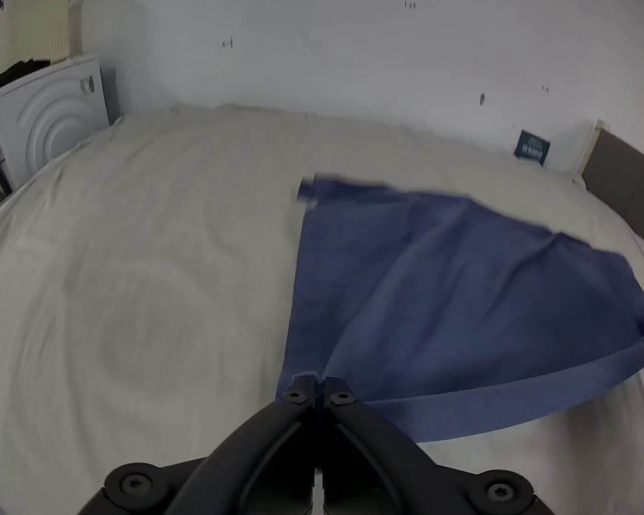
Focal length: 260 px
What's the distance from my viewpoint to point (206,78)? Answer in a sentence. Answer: I'd estimate 84.3 cm.
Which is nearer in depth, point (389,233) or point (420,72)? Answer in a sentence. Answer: It looks like point (389,233) is nearer.
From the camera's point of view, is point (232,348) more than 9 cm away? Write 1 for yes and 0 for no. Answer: 1
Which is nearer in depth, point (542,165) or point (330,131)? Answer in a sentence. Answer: Pretty sure it's point (330,131).
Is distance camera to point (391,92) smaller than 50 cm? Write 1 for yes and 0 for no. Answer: 0
